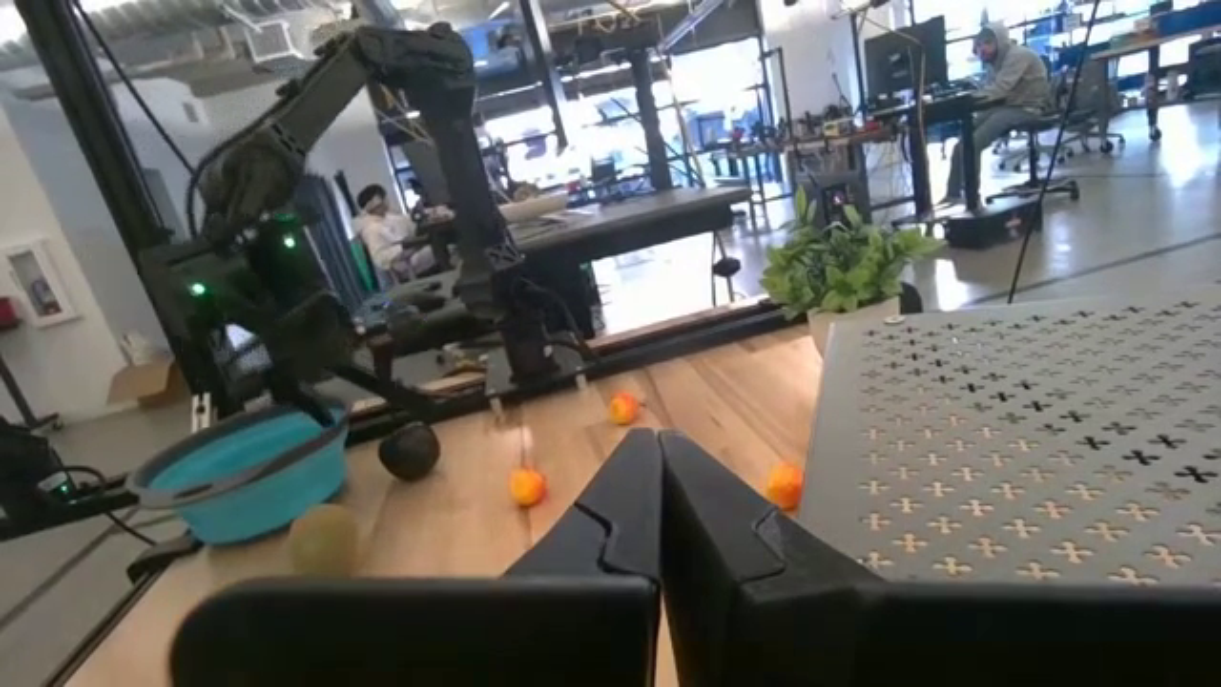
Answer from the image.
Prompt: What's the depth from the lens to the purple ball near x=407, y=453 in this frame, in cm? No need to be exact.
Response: Roughly 60 cm.

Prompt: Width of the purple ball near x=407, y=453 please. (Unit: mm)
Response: 54 mm, roughly.

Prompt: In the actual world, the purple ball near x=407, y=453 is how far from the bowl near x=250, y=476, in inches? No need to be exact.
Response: Around 5 in, point to point.

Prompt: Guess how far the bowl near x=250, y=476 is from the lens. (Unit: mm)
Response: The camera is 530 mm from the bowl near x=250, y=476.

